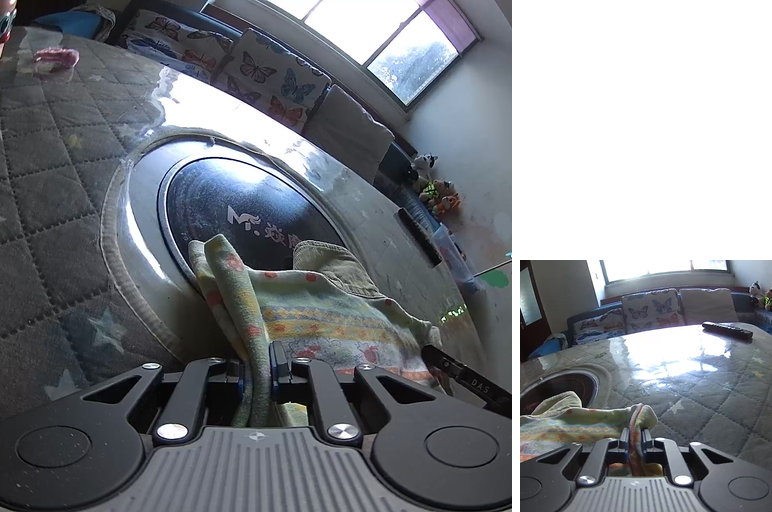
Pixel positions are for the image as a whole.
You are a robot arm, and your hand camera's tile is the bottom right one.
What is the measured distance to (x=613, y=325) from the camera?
165.4 centimetres

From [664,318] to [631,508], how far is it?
171.2cm

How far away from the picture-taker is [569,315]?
181.4 centimetres

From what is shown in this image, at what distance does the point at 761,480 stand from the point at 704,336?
1.374ft

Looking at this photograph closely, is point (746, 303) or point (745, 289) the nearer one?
point (746, 303)

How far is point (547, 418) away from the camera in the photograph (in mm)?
199

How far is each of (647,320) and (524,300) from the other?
7.075 feet

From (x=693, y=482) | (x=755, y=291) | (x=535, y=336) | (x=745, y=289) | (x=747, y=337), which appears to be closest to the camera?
(x=693, y=482)

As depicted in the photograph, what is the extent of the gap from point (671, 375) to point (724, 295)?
67.21 inches

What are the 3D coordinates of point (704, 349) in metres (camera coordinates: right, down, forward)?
(0.133, -0.082, 0.345)

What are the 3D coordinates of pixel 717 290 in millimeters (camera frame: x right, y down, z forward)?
(787, -1035, 1423)

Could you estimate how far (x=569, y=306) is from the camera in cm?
175.0

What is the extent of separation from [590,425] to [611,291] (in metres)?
2.527

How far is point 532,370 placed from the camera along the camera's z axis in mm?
473

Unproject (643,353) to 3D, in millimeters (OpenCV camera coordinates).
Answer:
(-5, -76, 377)

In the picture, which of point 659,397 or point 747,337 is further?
point 747,337

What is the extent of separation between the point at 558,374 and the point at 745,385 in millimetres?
412

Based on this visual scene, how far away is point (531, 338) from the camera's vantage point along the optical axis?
2.180 metres

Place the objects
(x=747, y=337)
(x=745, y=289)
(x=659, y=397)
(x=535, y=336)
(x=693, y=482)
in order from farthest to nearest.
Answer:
1. (x=535, y=336)
2. (x=745, y=289)
3. (x=747, y=337)
4. (x=659, y=397)
5. (x=693, y=482)

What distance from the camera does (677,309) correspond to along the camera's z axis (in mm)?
1554

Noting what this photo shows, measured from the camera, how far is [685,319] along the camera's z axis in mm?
1597

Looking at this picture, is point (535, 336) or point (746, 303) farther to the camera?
point (535, 336)

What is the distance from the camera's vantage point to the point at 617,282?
85.16 inches
